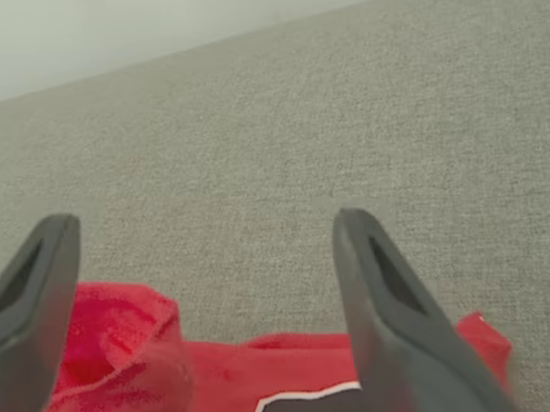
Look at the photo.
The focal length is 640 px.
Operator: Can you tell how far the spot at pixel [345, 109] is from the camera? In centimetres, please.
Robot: Roughly 31.4 cm.
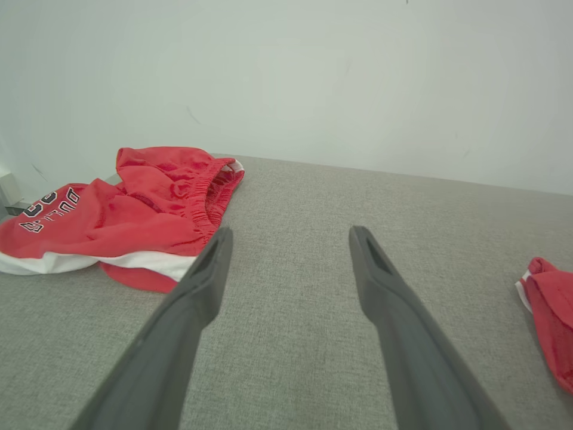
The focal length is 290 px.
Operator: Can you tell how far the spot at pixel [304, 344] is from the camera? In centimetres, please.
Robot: Roughly 19.7 cm.
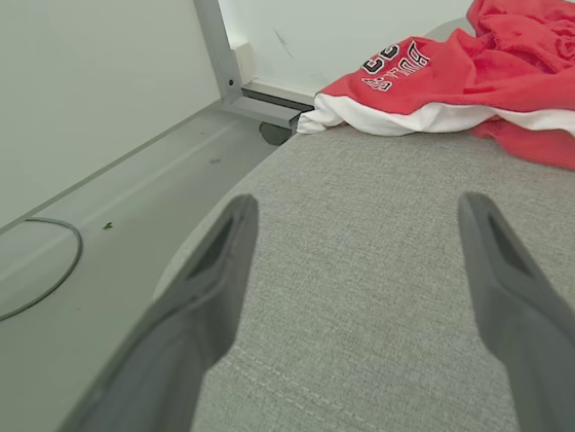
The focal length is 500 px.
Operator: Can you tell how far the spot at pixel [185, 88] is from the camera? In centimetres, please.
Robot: Roughly 99.6 cm.
